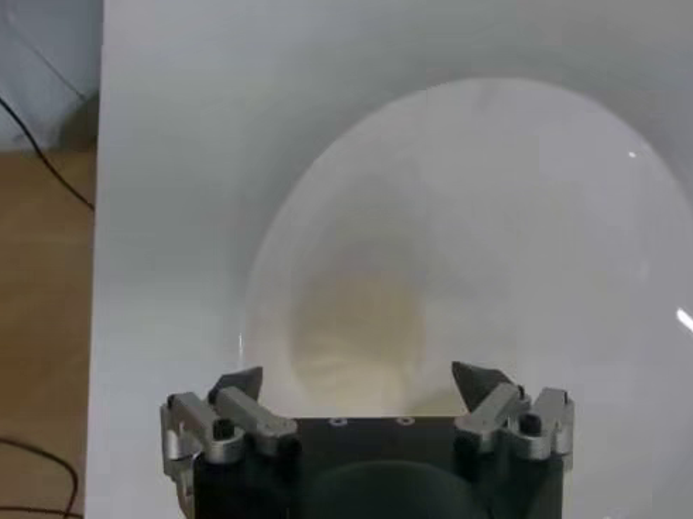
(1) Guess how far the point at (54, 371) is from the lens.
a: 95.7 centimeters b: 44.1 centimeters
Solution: a: 95.7 centimeters
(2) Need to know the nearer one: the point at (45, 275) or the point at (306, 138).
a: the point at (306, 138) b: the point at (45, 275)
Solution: a: the point at (306, 138)
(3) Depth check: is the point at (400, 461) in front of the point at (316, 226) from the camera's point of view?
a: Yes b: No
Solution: a: Yes
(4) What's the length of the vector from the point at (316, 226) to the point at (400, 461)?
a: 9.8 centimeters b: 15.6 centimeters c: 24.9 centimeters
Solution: b: 15.6 centimeters
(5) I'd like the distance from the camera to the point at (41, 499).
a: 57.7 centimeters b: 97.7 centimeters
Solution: b: 97.7 centimeters
